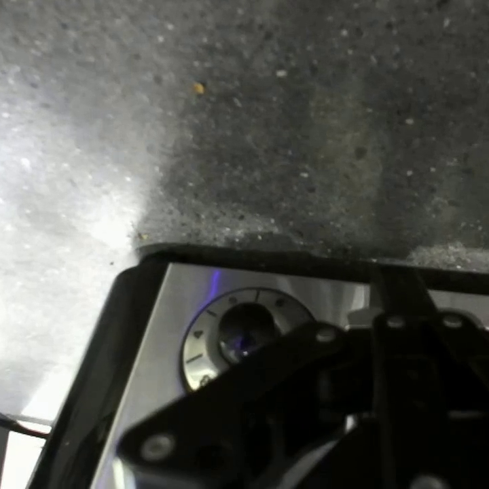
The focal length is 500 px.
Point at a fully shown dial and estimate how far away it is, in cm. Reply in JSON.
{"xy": [247, 330], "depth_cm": 16.6}
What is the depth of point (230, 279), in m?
0.20
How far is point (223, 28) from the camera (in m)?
0.13
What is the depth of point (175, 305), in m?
0.19
